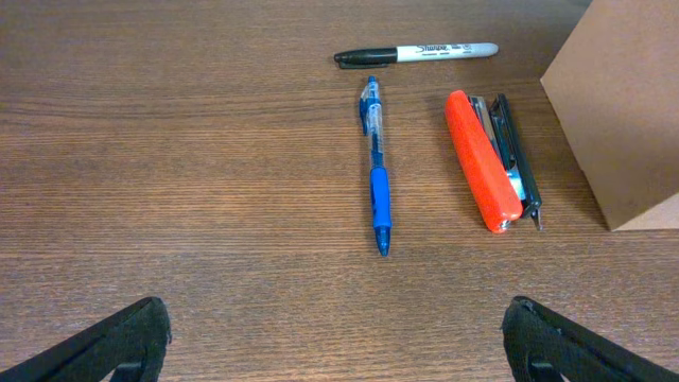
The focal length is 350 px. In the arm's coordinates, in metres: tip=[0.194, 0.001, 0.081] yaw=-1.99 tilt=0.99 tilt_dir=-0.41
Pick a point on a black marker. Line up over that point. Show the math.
Black marker: pixel (418, 52)
Where the gripper would land: (339, 351)
Offset right in the image: about 0.062 m
Offset up in the image: about 0.222 m
Image right, in the arm's axes = (cos(yaw), sin(yaw)) = (cos(-1.99), sin(-1.99)) = (-0.407, -0.913)
Image up, in the arm's axes = (-sin(yaw), cos(yaw)) = (0.913, -0.407)
Move = offset right * image right + offset up * image up = 0.062 * (-0.407, -0.913) + 0.222 * (0.913, -0.407) = (0.177, -0.147) m
New position = tip + move = (0.194, 0.001) + (0.177, -0.147) = (0.371, -0.146) m
Length of the move = sqrt(0.177^2 + (-0.147)^2) = 0.230 m
Lined up to begin with (within 0.02 m)? 0.230 >= 0.02, so no
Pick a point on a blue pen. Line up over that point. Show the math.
Blue pen: pixel (378, 181)
Where the gripper would land: (339, 351)
Offset right in the image: about 0.024 m
Offset up in the image: about 0.097 m
Image right, in the arm's axes = (cos(yaw), sin(yaw)) = (cos(-1.99), sin(-1.99)) = (-0.407, -0.913)
Image up, in the arm's axes = (-sin(yaw), cos(yaw)) = (0.913, -0.407)
Move = offset right * image right + offset up * image up = 0.024 * (-0.407, -0.913) + 0.097 * (0.913, -0.407) = (0.079, -0.061) m
New position = tip + move = (0.194, 0.001) + (0.079, -0.061) = (0.273, -0.060) m
Length of the move = sqrt(0.079^2 + (-0.061)^2) = 0.100 m
Lined up to begin with (within 0.02 m)? 0.100 >= 0.02, so no
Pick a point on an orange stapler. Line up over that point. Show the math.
Orange stapler: pixel (480, 159)
Where the gripper would land: (339, 351)
Offset right in the image: about 0.086 m
Offset up in the image: about 0.109 m
Image right, in the arm's axes = (cos(yaw), sin(yaw)) = (cos(-1.99), sin(-1.99)) = (-0.407, -0.913)
Image up, in the arm's axes = (-sin(yaw), cos(yaw)) = (0.913, -0.407)
Move = offset right * image right + offset up * image up = 0.086 * (-0.407, -0.913) + 0.109 * (0.913, -0.407) = (0.065, -0.123) m
New position = tip + move = (0.194, 0.001) + (0.065, -0.123) = (0.259, -0.122) m
Length of the move = sqrt(0.065^2 + (-0.123)^2) = 0.139 m
Lined up to begin with (within 0.02 m)? 0.139 >= 0.02, so no
